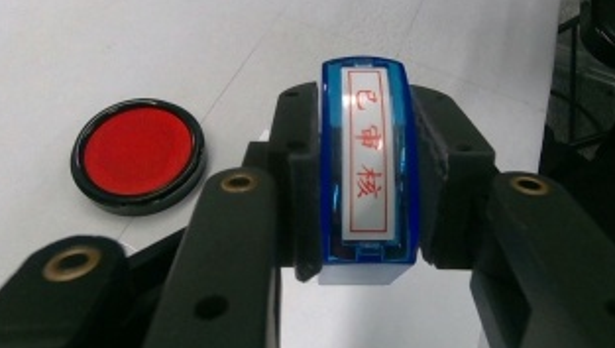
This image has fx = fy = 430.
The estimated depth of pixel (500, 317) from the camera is 7.5 centimetres.
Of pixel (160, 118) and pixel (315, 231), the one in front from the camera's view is pixel (315, 231).
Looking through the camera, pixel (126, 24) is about 30.0 centimetres away.
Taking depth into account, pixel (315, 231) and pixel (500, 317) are 4.0 centimetres apart.
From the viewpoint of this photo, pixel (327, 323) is 20.4 centimetres away.
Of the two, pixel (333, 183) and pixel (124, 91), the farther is pixel (124, 91).
